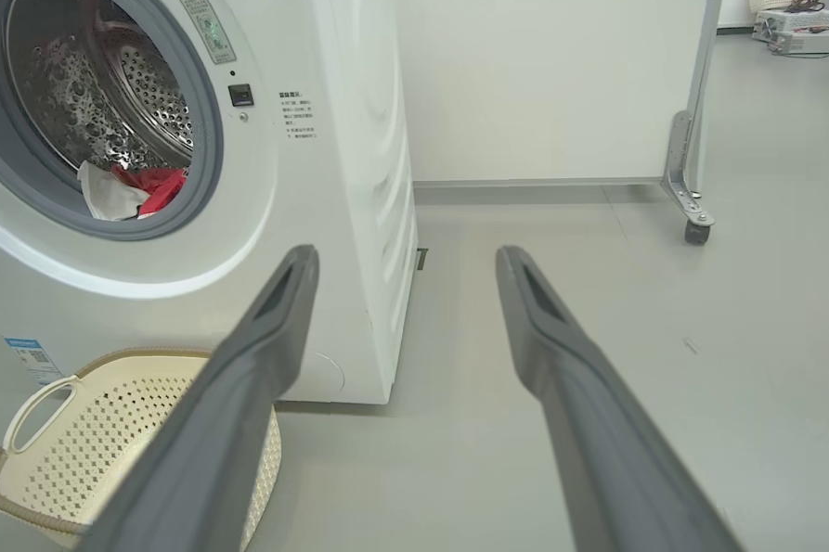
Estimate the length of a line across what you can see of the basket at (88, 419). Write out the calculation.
Real span ≈ 23.0 cm
Opposite edges: (18, 519), (139, 349)
Apparent span = √((139 - 18)² + (519 - 349)²) = 209 px
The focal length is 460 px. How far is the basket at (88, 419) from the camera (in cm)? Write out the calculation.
Depth = focal length × real span / apparent span = 460 × 23.0 / 209 = 50.6 cm
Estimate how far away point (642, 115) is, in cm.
97.0
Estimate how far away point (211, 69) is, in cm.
43.6
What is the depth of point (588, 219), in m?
1.084
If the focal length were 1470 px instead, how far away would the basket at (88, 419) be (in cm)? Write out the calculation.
Depth = focal length × real span / apparent span = 1470 × 23.0 / 209 = 161.8 cm
